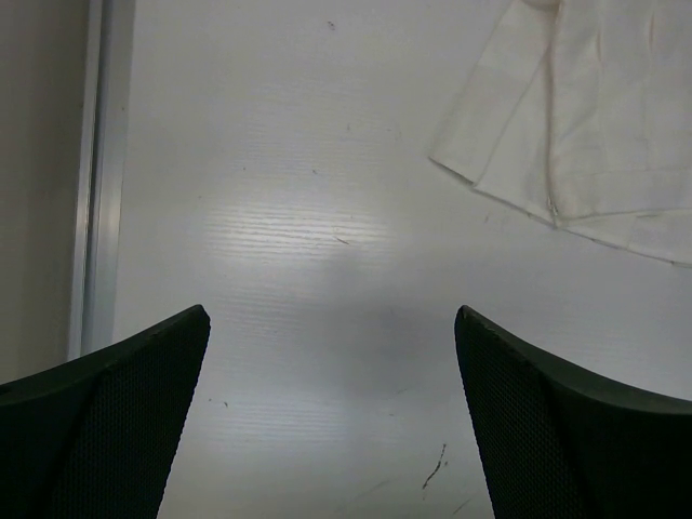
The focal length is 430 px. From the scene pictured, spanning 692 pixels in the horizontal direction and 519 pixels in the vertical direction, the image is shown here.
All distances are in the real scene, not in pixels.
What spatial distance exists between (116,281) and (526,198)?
329mm

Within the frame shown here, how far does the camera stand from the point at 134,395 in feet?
0.32

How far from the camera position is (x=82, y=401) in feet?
0.26

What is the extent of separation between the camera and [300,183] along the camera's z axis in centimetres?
33.1

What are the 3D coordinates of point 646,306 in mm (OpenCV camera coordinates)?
(239, 34, 334)

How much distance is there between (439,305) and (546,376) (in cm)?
25.2

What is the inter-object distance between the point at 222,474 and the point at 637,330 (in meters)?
0.35

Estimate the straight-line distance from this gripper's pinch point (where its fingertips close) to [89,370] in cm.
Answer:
7.8

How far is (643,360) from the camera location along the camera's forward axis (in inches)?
13.18

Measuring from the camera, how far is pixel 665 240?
0.33 metres

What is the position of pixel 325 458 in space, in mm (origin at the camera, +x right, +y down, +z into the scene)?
(-16, 154, 334)

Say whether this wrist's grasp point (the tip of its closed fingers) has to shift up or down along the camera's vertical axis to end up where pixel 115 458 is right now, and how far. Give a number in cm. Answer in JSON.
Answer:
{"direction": "down", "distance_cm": 2.5}

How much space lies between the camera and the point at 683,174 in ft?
1.08

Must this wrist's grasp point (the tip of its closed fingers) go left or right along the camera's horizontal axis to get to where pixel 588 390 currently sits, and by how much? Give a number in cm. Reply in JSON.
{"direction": "right", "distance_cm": 4.9}

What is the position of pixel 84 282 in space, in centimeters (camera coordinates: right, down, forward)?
(-21.0, 1.5, 33.9)

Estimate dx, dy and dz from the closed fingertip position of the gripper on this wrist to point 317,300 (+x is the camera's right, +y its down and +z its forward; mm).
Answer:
(-16, 12, 183)

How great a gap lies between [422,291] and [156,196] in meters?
0.22

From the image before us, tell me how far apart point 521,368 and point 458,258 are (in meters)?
0.25

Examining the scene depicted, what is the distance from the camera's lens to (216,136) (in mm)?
330

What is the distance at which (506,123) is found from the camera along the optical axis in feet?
1.09

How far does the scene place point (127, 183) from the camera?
33.0 cm

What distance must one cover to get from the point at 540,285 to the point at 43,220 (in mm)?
396
